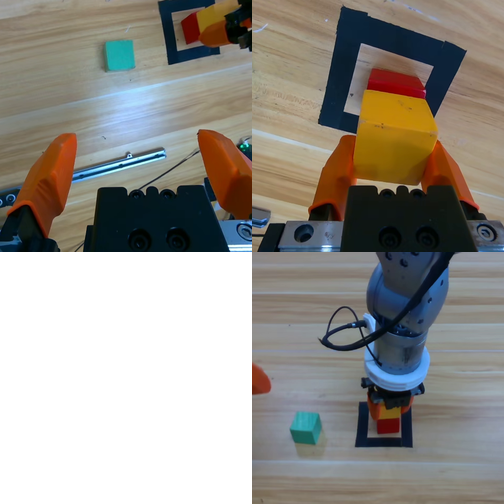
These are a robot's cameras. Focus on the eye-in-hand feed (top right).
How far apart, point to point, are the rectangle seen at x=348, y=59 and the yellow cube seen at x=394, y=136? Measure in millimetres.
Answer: 95 millimetres
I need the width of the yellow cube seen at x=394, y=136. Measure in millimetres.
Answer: 41 millimetres
